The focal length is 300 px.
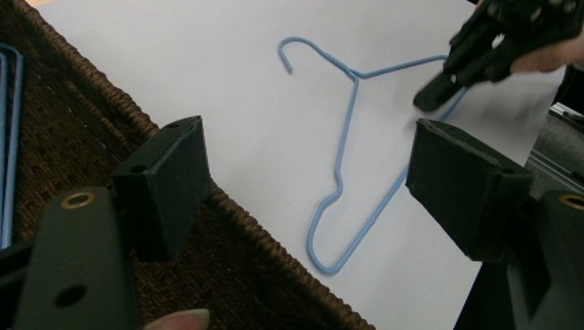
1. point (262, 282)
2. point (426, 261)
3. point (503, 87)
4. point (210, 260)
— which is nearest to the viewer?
point (262, 282)

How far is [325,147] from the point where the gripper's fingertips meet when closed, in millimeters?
176

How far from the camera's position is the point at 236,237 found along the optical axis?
0.117 meters

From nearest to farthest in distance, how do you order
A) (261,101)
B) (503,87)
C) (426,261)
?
(426,261)
(261,101)
(503,87)

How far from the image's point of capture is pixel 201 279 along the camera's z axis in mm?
201

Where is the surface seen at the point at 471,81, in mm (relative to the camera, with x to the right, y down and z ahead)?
(162, -75, 268)

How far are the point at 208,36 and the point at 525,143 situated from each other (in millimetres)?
372

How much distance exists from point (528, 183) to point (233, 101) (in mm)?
257

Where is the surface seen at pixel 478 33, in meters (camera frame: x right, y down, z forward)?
(0.170, -0.120, 0.270)

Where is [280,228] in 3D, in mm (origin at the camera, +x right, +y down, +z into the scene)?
(-9, 50, 233)

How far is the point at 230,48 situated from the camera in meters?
0.331

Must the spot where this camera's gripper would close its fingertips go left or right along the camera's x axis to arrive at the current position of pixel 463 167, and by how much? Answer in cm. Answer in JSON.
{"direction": "right", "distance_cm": 4.4}

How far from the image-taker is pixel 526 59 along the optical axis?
0.240 meters

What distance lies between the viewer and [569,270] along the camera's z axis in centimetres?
5.5

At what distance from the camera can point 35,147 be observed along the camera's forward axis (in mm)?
232

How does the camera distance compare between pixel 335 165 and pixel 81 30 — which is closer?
pixel 335 165

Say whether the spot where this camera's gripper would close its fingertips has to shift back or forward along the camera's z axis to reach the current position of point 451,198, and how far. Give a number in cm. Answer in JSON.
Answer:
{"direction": "back", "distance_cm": 1.8}

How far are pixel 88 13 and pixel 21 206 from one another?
233 millimetres

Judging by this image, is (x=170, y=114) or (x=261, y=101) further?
(x=261, y=101)

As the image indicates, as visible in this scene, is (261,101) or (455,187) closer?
(455,187)

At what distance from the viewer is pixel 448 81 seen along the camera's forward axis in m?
0.284

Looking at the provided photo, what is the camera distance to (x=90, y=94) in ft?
0.474

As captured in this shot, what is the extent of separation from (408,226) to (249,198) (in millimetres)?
135

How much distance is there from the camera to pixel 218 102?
0.289m

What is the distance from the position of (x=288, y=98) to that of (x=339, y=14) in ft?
0.583

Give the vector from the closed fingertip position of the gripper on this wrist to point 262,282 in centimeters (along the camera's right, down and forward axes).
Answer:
(-1.8, 5.9, 3.0)

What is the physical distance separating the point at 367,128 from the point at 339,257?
0.137 m
